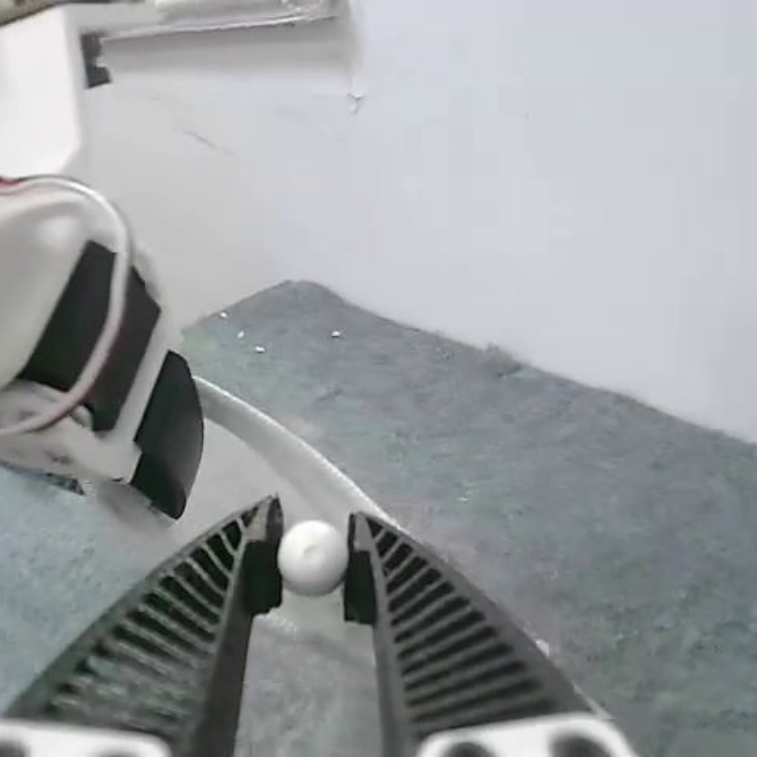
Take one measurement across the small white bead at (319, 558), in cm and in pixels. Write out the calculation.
Real size ≈ 1.2 cm
Edges: (278, 558), (347, 558)
Size in pixels = 347 - 278 = 69 px
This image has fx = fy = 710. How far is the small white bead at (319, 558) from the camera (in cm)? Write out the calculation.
Depth = focal length * real size / size in pixels = 710 * 1.2 / 69 = 12.3 cm
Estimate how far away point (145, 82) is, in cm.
77.9
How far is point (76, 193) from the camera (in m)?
0.138
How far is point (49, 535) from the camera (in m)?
0.419
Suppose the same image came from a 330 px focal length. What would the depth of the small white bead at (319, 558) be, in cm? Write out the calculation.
Depth = focal length * real size / size in pixels = 330 * 1.2 / 69 = 5.7 cm
